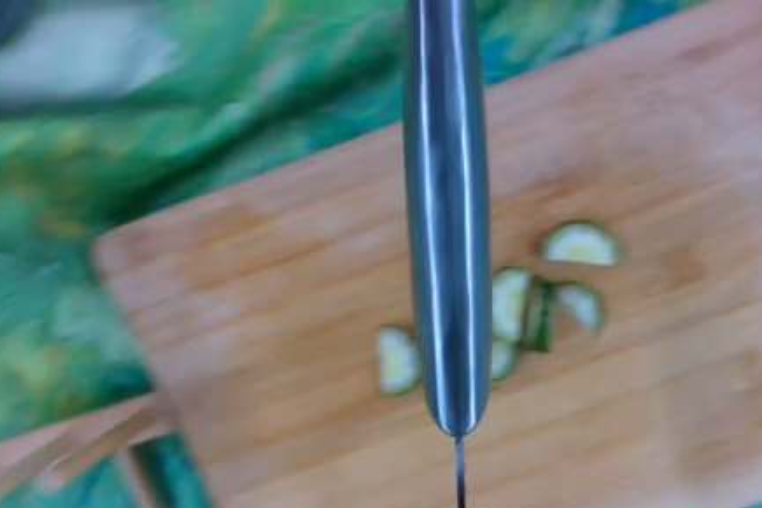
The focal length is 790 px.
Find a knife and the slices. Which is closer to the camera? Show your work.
Knife: at (449, 209), depth ≈ 15.2 cm
Slices: at (507, 316), depth ≈ 37.3 cm
Depths: 15.2 < 37.3
Closer to the camera: knife
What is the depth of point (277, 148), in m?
0.38
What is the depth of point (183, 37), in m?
0.37
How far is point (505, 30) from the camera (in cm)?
37.2
